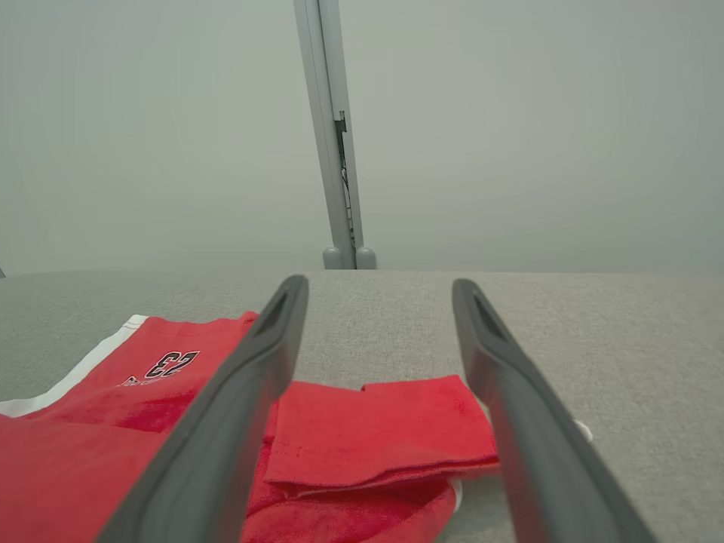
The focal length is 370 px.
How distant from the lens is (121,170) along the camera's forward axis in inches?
30.54

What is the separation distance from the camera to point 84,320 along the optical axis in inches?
15.74

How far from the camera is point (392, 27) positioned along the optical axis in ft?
1.759

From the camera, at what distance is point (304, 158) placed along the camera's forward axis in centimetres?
67.8

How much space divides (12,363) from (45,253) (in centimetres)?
78.9

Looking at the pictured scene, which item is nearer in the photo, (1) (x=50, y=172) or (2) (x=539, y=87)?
(2) (x=539, y=87)

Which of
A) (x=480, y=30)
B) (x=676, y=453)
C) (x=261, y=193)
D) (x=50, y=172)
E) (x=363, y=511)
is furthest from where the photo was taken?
(x=50, y=172)

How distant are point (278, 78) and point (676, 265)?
76.3 cm

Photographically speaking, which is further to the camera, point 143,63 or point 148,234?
point 148,234

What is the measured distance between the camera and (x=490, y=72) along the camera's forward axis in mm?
535

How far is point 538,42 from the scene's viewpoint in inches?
19.72

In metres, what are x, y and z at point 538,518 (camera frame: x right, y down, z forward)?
(0.027, 0.038, 0.054)

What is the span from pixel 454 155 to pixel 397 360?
438 mm

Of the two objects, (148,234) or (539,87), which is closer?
(539,87)

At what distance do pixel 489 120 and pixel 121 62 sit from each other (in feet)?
2.111

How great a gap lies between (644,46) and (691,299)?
1.241ft

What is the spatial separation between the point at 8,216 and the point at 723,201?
4.892 feet

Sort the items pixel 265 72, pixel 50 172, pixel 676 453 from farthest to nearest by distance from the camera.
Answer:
1. pixel 50 172
2. pixel 265 72
3. pixel 676 453

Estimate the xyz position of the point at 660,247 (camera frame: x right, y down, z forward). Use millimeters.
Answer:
(521, -42, 606)

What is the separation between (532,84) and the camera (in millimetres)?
530

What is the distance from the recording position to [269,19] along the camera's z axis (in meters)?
0.571

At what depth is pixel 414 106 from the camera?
58.7 cm

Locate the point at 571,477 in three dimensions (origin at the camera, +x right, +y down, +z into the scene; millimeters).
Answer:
(32, 32, 55)
